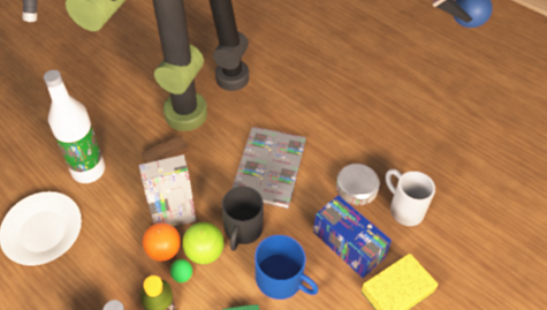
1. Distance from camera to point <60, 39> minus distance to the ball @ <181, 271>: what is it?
0.41 m
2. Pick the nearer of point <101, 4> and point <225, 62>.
Point <101, 4>
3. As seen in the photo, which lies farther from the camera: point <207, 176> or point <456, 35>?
Point <456, 35>
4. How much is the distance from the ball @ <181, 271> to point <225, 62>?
0.50 m
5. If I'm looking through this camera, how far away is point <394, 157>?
1.31 m
